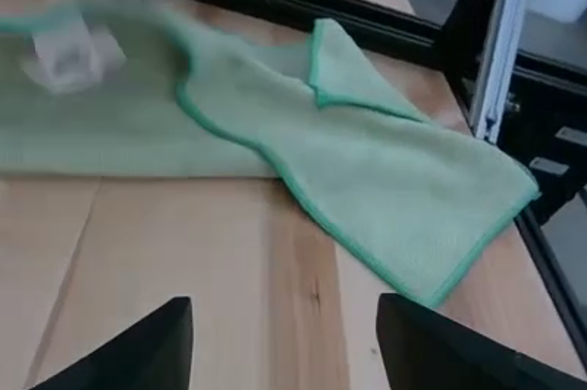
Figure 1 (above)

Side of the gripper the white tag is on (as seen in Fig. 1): left
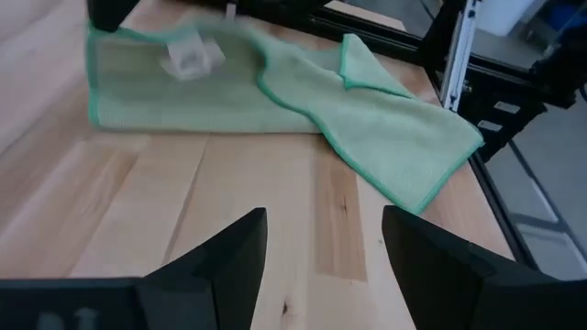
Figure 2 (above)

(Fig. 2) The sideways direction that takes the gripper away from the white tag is right.
